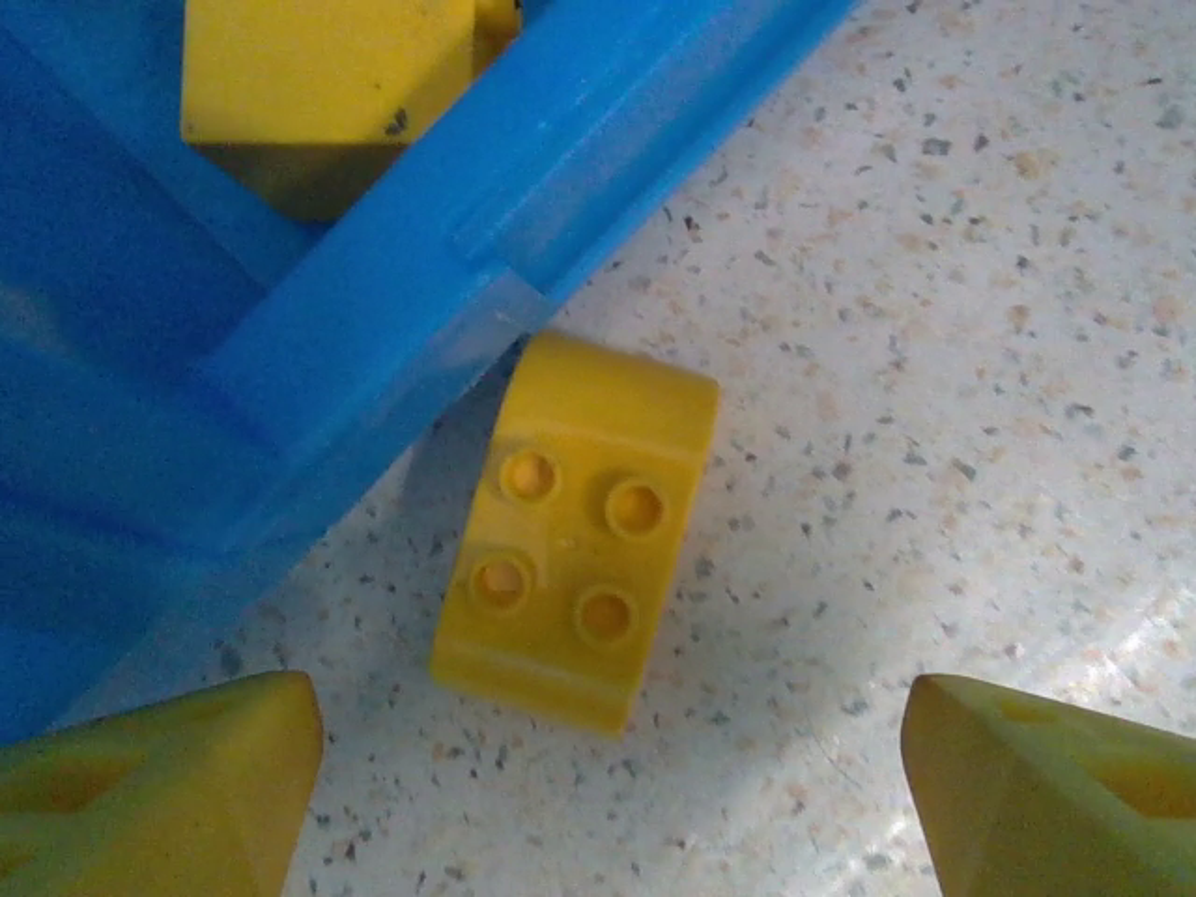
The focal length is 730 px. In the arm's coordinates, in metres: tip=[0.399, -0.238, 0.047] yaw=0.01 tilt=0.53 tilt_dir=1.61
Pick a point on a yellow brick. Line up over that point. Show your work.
Yellow brick: pixel (576, 533)
Spot straight below the gripper: (610, 684)
Gap right in the picture ≈ -0.006 m
Gap up in the picture ≈ 0.023 m
Picture right, in the arm's axes = (cos(yaw), sin(yaw)) = (cos(0.01), sin(0.01)) = (1.000, 0.010)
Picture up, in the arm's axes = (-sin(yaw), cos(yaw)) = (-0.010, 1.000)
Move = gap right * picture right + gap up * picture up = -0.006 * (1.000, 0.010) + 0.023 * (-0.010, 1.000) = (-0.006, 0.023) m
Goal = tip + move = (0.399, -0.238) + (-0.006, 0.023) = (0.393, -0.215) m
Distance to move = sqrt((-0.006)^2 + 0.023^2) = 0.024 m
Lined up before moving (within 0.02 m)? 0.024 >= 0.02, so no
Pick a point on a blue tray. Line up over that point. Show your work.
Blue tray: pixel (563, 169)
Spot straight below the gripper: (610, 684)
Gap right in the picture ≈ -0.004 m
Gap up in the picture ≈ 0.061 m
Picture right, in the arm's axes = (cos(yaw), sin(yaw)) = (cos(0.01), sin(0.01)) = (1.000, 0.010)
Picture up, in the arm's axes = (-sin(yaw), cos(yaw)) = (-0.010, 1.000)
Move = gap right * picture right + gap up * picture up = -0.004 * (1.000, 0.010) + 0.061 * (-0.010, 1.000) = (-0.005, 0.061) m
Goal = tip + move = (0.399, -0.238) + (-0.005, 0.061) = (0.394, -0.177) m
Distance to move = sqrt((-0.005)^2 + 0.061^2) = 0.061 m
Lined up before moving (within 0.02 m)? 0.061 >= 0.02, so no
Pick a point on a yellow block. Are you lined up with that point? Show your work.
Yellow block: pixel (320, 77)
Spot straight below the gripper: (610, 684)
Gap right in the picture ≈ -0.037 m
Gap up in the picture ≈ 0.082 m
Picture right, in the arm's axes = (cos(yaw), sin(yaw)) = (cos(0.01), sin(0.01)) = (1.000, 0.010)
Picture up, in the arm's axes = (-sin(yaw), cos(yaw)) = (-0.010, 1.000)
Move = gap right * picture right + gap up * picture up = -0.037 * (1.000, 0.010) + 0.082 * (-0.010, 1.000) = (-0.038, 0.082) m
Goal = tip + move = (0.399, -0.238) + (-0.038, 0.082) = (0.361, -0.156) m
Distance to move = sqrt((-0.038)^2 + 0.082^2) = 0.090 m
Lined up (within 0.02 m)? 0.090 >= 0.02, so no
